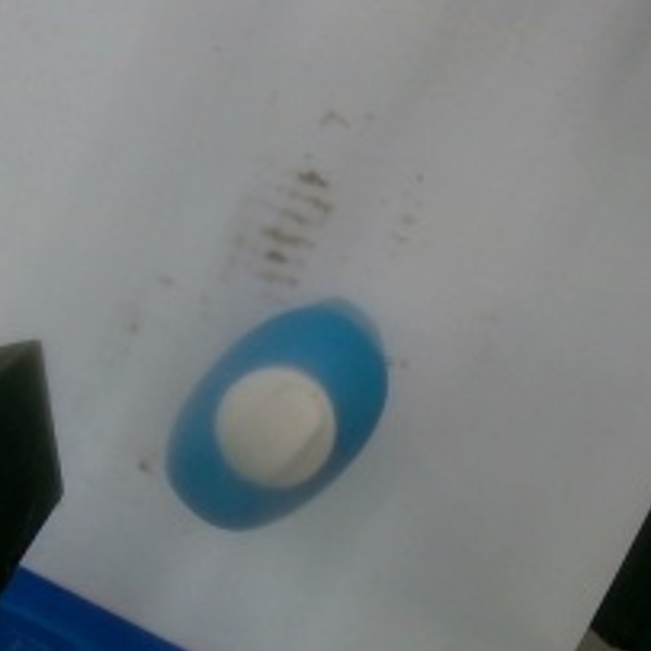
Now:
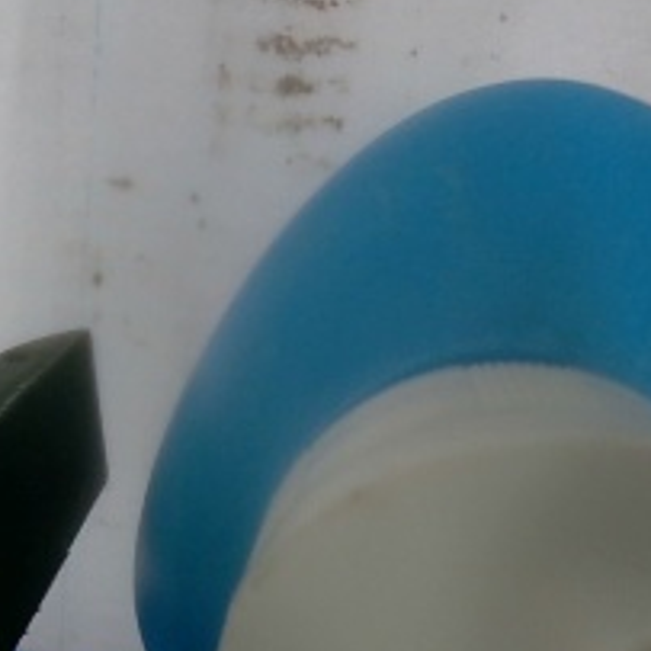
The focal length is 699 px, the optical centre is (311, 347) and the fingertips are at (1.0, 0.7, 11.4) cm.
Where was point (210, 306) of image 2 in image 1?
[195, 362]
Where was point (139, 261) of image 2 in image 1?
[162, 325]
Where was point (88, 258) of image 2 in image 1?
[131, 315]
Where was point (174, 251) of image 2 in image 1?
[184, 325]
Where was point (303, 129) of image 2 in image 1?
[275, 280]
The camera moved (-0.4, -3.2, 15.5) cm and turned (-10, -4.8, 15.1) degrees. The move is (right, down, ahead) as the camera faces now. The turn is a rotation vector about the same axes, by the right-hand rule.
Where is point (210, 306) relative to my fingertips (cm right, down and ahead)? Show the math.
In image 1: (195, 362)
Lens distortion: small
Corrected for the turn = (195, 362) rotated by (10, 4.8, -15.1) degrees = (245, 263)
Parallax in y = 263 - 306 = -43 px
Pixels from centre = 263 - 347 = -84 px
Depth = (focal length * move down - pixels from centre * move ahead) / parallax = (699 * (-3.2) - (-84) * 15.5) / (-43) = (-2236.8 - (-1302)) / (-43) = -934.8 / (-43) = 21.7 cm
Right of the camera = (x - centre x) * depth / focal length = (210 - 311) * 21.7 / 699 = -3.1 cm
Down from the camera = (y - centre y) * depth / focal length = (306 - 347) * 21.7 / 699 = -1.3 cm
Offset = (right, down, depth) - fingertips = (-3.1, -1.3, 21.7) - (1.0, 0.7, 11.4) = (-4.1, -2.0, 10.3) cm
Between the fingers? no
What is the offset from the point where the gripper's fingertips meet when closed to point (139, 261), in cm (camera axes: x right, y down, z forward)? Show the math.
In image 1: (162, 325)
Lens distortion: small
Corrected for the turn = (162, 325) rotated by (10, 4.8, -15.1) degrees = (203, 236)
Parallax in x = 203 - 139 = 64 px
Pixels from centre = 203 - 311 = -108 px
Depth = (focal length * move right - pixels from centre * move ahead) / parallax = (699 * (-0.4) - (-108) * 15.5) / 64 = (-279.6 - (-1674)) / 64 = 1394.4 / 64 = 21.8 cm
Right of the camera = (x - centre x) * depth / focal length = (139 - 311) * 21.8 / 699 = -5.4 cm
Down from the camera = (y - centre y) * depth / focal length = (261 - 347) * 21.8 / 699 = -2.7 cm
Offset = (right, down, depth) - fingertips = (-5.4, -2.7, 21.8) - (1.0, 0.7, 11.4) = (-6.4, -3.4, 10.4) cm
Between the fingers? no
